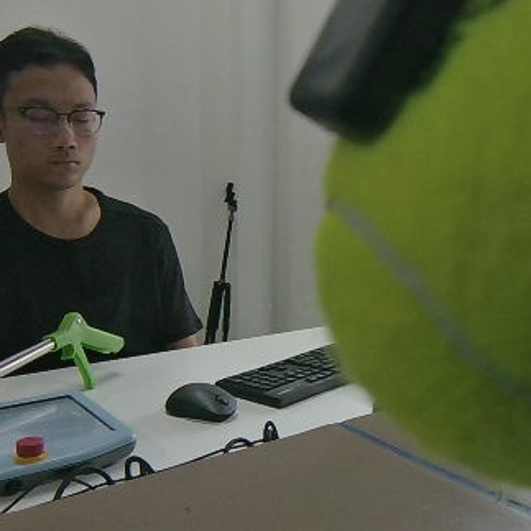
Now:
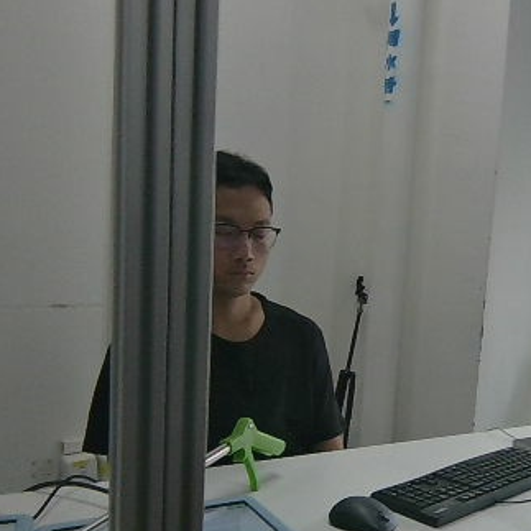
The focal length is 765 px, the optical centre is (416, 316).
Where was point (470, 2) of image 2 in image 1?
out of view
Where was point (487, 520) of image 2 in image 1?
[332, 395]
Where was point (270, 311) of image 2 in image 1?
[107, 207]
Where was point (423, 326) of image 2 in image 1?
[299, 230]
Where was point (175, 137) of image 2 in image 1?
out of view
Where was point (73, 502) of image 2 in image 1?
out of view
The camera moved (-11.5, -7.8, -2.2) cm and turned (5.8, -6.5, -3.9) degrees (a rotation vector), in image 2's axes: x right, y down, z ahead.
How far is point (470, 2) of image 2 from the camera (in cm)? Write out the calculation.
Same point in image 1: out of view, so can't triangulate
Estimated depth ≈ 248.1 cm
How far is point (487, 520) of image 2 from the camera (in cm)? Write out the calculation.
Same point in image 1: (332, 395)
Lens distortion: small
With the camera's turn undone = (332, 395) rotated by (-5.8, 6.5, 3.9) degrees = (411, 471)
Parallax in x = 411 − 487 = -76 px
Pixels from centre = 411 − 416 = -5 px
Depth = (focal length × move right − pixels from centre × move ahead) ÷ parallax = (765 × (-11.5) − (-5) × (-2.2)) ÷ (-76) = (-8797.5 − 11) ÷ (-76) = -8808.5 ÷ (-76) = 115.9 cm
